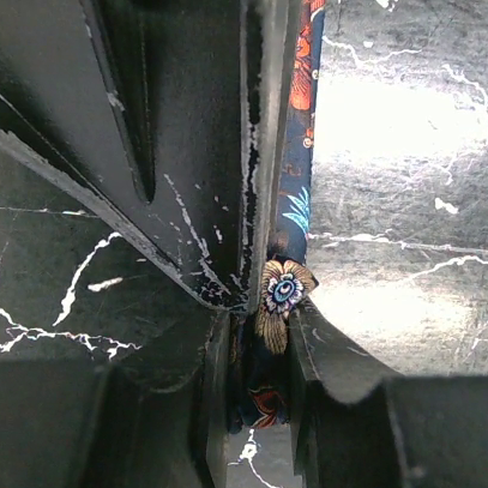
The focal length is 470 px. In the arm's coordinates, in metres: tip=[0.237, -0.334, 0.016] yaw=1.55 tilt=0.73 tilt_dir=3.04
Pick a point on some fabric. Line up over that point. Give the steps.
Fabric: pixel (258, 374)
Spot straight below the gripper: (263, 292)
Gap right in the picture ~ -0.003 m
Gap up in the picture ~ -0.017 m
Picture right, in the arm's axes = (cos(yaw), sin(yaw)) = (cos(1.55), sin(1.55)) = (0.021, 1.000)
Picture up, in the arm's axes = (-sin(yaw), cos(yaw)) = (-1.000, 0.021)
Move = gap right * picture right + gap up * picture up = -0.003 * (0.021, 1.000) + (-0.017) * (-1.000, 0.021) = (0.017, -0.003) m
New position = tip + move = (0.237, -0.334) + (0.017, -0.003) = (0.254, -0.337) m
Length of the move = sqrt(0.017**2 + (-0.003)**2) = 0.017 m
Lined up before moving (within 0.02 m)? 0.017 < 0.02, so yes
